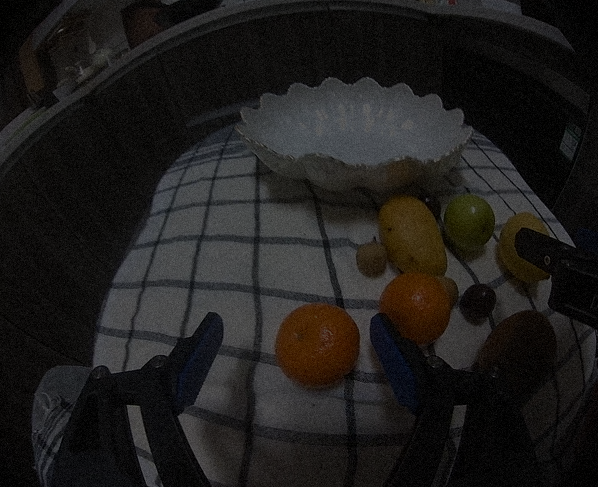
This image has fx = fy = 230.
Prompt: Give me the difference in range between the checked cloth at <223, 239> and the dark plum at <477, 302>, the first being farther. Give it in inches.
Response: 3.7 in

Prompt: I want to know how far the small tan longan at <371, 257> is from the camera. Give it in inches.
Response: 6.1 in

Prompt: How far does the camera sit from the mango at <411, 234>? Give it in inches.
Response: 5.7 in

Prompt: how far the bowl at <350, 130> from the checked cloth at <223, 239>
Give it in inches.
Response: 9.7 in

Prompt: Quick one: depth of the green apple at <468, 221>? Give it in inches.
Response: 5.5 in

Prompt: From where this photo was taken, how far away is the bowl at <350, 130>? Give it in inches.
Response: 12.0 in

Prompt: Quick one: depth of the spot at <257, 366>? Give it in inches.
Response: 5.3 in

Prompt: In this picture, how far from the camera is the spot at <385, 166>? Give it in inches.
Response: 5.8 in

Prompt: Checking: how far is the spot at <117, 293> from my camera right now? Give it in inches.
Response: 7.4 in

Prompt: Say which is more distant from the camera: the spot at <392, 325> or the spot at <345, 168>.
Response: The spot at <345, 168>

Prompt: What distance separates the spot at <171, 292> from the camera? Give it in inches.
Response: 7.1 in

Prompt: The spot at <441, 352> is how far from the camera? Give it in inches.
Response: 4.7 in

